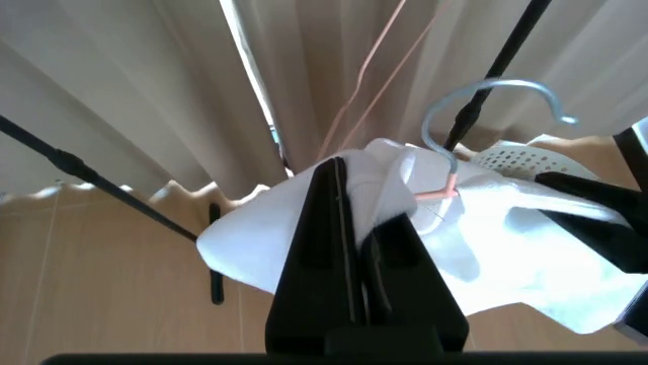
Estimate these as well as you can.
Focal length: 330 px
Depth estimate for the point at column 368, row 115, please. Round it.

97 cm

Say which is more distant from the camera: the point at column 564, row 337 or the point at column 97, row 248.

The point at column 97, row 248

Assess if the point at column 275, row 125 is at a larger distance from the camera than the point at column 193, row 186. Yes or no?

No

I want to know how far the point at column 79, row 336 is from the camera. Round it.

118 cm

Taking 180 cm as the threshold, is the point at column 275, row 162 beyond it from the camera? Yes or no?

No

